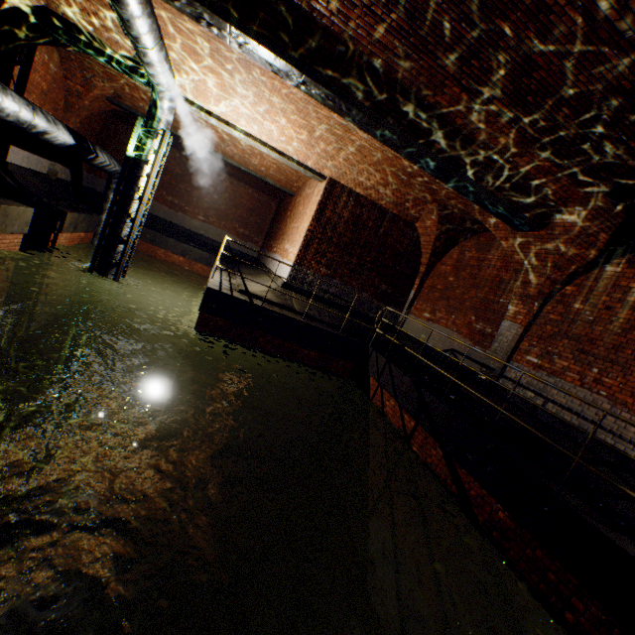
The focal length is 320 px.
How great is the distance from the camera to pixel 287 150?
9.82 metres

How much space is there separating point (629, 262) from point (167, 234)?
1835cm

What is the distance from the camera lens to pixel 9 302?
888 centimetres

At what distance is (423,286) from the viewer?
12219mm

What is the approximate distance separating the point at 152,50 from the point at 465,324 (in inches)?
398

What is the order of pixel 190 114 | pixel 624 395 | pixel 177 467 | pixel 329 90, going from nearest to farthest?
1. pixel 329 90
2. pixel 624 395
3. pixel 177 467
4. pixel 190 114

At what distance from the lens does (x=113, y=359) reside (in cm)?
1290

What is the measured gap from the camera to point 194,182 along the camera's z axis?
18219 mm

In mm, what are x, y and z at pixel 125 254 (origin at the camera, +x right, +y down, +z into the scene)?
(-5608, -1840, 9273)

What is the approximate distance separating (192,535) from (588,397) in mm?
8899

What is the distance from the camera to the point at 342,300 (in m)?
11.7

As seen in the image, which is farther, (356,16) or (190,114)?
(190,114)

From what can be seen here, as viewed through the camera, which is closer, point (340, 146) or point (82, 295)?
point (340, 146)

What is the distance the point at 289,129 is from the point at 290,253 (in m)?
4.09

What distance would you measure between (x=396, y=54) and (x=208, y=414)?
898 centimetres

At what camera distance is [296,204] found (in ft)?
46.0

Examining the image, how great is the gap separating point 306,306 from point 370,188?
4385mm

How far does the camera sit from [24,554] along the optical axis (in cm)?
569

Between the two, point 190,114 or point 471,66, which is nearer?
point 471,66

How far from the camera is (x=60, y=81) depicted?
36.9 ft

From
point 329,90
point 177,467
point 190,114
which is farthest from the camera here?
point 190,114

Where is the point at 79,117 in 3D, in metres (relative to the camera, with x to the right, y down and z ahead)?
(-9.41, -7.92, 12.57)

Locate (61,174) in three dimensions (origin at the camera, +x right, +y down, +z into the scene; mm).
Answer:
(-10880, -6082, 13469)
